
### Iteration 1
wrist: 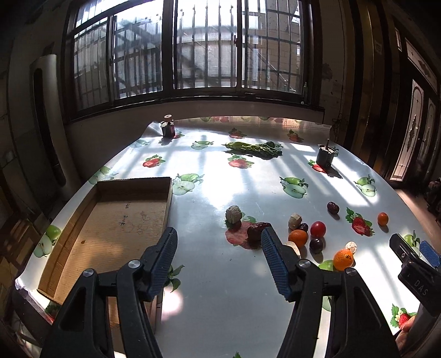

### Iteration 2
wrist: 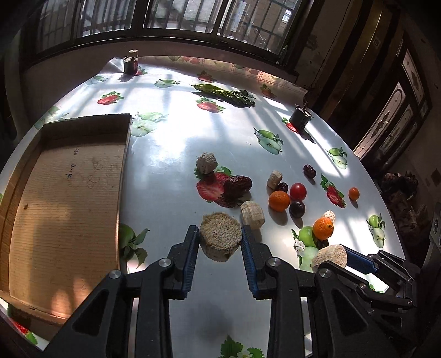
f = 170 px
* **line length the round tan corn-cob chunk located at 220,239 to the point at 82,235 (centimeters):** 16
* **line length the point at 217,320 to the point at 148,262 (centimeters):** 9
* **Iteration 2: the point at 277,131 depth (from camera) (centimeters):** 40
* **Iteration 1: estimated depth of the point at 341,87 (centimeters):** 102
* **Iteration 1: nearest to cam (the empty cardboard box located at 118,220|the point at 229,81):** empty cardboard box located at 118,220
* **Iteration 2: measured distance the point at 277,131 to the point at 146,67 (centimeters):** 55
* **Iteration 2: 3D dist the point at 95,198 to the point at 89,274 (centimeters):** 9
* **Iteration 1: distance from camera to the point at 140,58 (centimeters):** 109
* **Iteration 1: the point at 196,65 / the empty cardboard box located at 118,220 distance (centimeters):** 141
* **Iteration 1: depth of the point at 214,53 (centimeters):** 111
